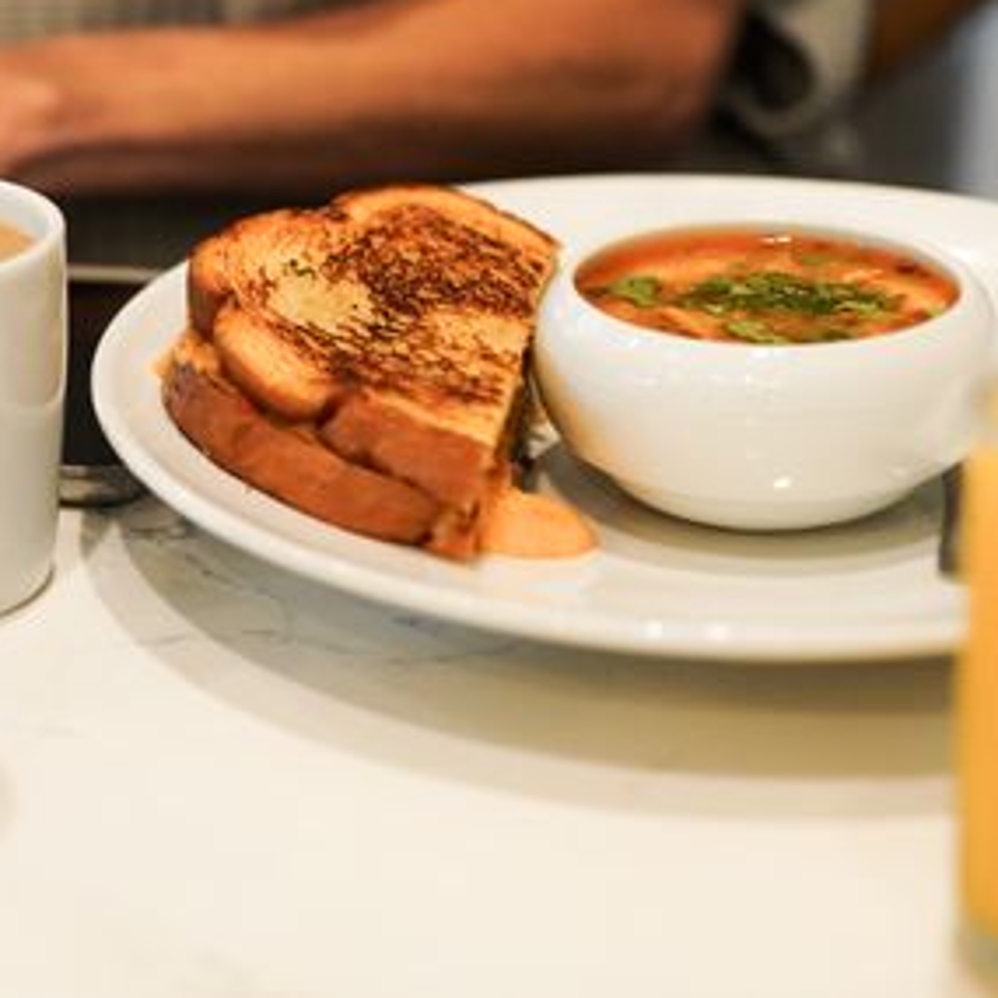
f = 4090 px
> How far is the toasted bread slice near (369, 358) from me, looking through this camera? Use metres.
roughly 0.959 metres
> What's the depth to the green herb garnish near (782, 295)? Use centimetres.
roughly 96.4 centimetres
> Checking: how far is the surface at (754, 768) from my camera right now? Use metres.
roughly 0.880 metres
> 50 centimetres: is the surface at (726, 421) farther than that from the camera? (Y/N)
Y
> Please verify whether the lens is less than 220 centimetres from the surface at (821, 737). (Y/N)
Y
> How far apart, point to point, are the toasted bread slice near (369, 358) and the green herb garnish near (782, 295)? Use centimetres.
roughly 9.9 centimetres
